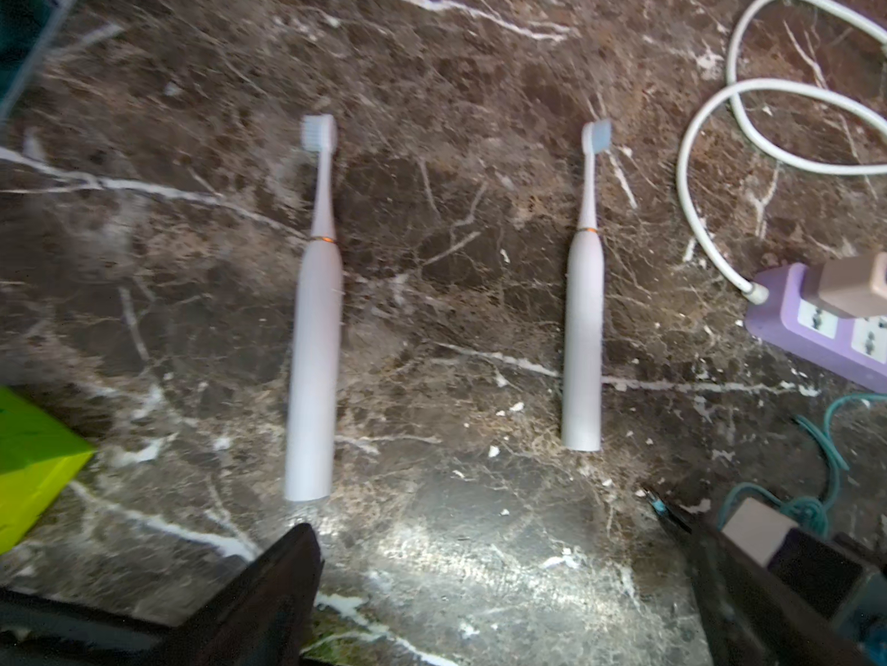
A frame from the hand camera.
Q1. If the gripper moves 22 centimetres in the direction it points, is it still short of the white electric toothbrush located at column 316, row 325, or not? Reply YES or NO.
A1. NO

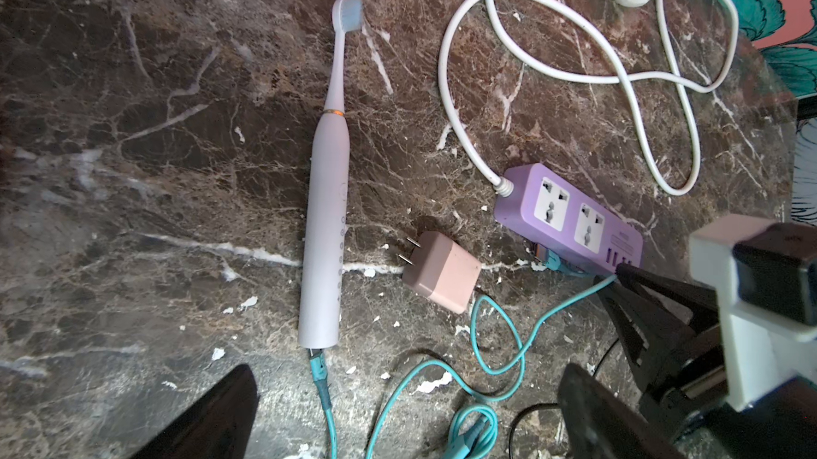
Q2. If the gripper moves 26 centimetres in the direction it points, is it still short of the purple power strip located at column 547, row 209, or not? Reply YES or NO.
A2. NO

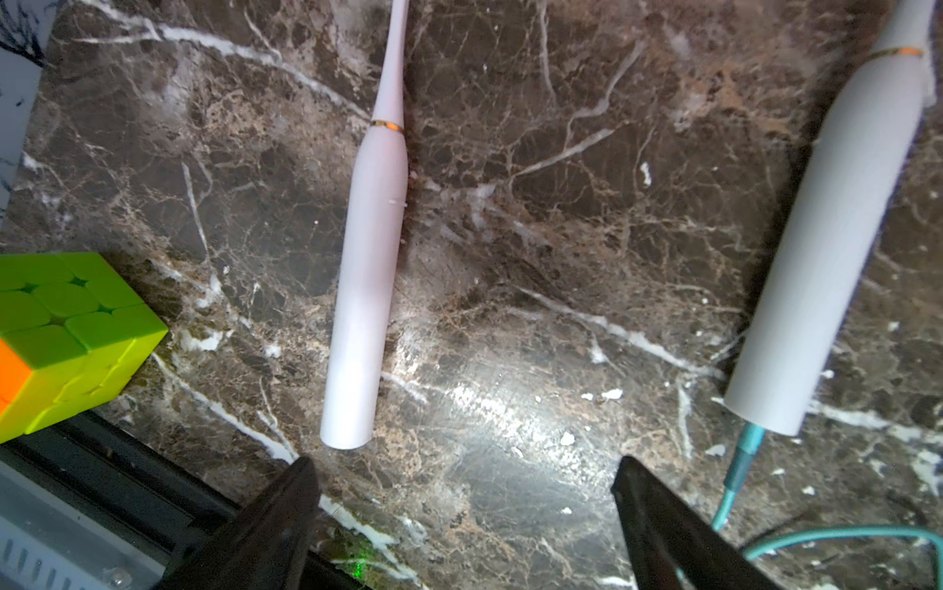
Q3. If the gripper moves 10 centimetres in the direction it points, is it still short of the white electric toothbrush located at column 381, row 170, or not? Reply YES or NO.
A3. NO

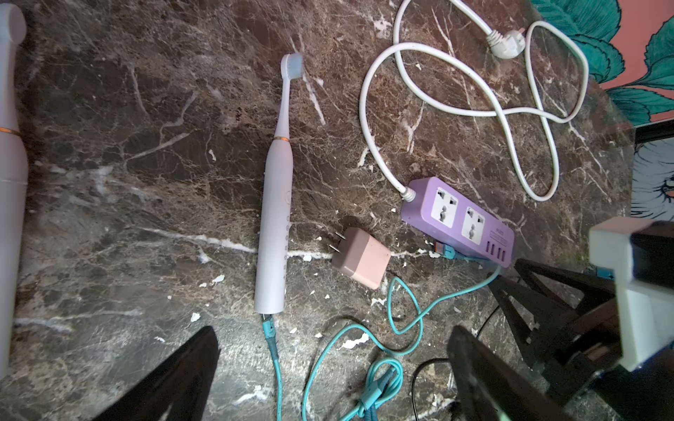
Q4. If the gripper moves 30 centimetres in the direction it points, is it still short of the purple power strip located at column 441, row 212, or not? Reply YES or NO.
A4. NO

